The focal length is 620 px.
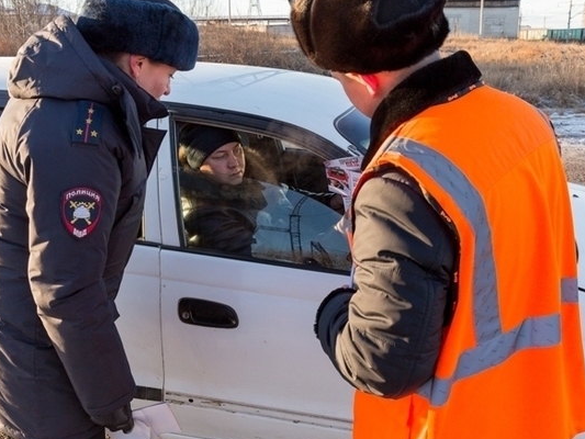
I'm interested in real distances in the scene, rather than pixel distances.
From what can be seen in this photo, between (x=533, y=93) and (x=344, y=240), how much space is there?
1173 centimetres

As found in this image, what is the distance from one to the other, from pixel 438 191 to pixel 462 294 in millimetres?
203

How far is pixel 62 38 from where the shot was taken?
1545 millimetres

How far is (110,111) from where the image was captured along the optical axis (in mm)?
1534

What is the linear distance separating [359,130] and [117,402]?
4.36 feet

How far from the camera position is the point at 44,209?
1.45m

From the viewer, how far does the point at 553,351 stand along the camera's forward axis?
4.05 feet

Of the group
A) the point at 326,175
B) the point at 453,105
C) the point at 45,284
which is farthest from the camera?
the point at 326,175

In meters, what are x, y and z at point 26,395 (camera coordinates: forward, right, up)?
(1.68, -0.71, -0.47)

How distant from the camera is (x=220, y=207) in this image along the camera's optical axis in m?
2.32

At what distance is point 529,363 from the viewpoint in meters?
1.23

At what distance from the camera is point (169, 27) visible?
1.66 meters

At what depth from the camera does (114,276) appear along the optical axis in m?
1.73

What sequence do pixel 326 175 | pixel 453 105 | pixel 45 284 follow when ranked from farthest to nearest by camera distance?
pixel 326 175
pixel 45 284
pixel 453 105

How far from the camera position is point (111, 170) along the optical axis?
150 centimetres

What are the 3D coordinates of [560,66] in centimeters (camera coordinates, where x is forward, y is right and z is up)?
(1389, 604, 345)

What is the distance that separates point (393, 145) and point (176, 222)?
1.28 m

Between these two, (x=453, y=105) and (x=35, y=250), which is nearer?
(x=453, y=105)

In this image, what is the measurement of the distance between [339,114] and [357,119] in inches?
3.2

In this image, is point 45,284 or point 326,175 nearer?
point 45,284

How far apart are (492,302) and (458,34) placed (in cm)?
4433

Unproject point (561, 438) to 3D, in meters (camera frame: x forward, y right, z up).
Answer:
(1.29, 0.55, -0.45)

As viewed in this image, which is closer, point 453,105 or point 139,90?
point 453,105
